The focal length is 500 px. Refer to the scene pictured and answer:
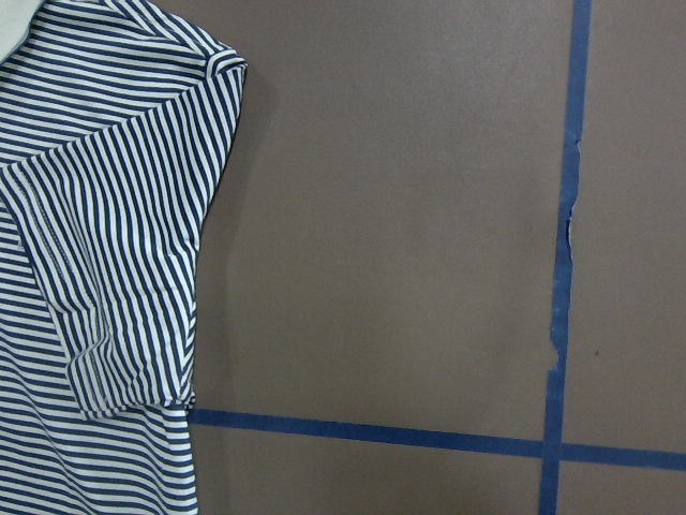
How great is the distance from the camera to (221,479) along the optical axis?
298 millimetres

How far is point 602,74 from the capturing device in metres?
0.282

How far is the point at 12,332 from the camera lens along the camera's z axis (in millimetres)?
303

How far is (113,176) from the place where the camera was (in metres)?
0.303

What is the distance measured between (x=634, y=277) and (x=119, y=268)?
0.295 m

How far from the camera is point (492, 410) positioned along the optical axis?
11.20 inches

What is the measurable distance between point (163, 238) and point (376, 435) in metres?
0.171

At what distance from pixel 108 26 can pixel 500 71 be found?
241mm

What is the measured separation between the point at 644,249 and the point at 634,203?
27 mm

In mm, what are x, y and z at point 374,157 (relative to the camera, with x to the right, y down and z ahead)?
(18, -58, 294)

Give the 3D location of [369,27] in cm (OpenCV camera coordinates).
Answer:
(1.5, -13.6, 29.6)

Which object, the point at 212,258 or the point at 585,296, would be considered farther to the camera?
the point at 212,258

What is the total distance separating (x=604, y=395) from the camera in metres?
0.279

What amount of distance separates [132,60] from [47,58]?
5.8 cm

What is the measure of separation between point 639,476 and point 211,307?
265 mm

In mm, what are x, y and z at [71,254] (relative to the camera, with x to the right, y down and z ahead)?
(-168, -1, 305)

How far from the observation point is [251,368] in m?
0.298

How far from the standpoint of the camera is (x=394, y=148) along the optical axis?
293 mm

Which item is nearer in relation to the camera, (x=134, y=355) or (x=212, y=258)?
(x=134, y=355)

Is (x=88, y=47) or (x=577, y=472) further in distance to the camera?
(x=88, y=47)

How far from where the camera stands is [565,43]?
28.5cm
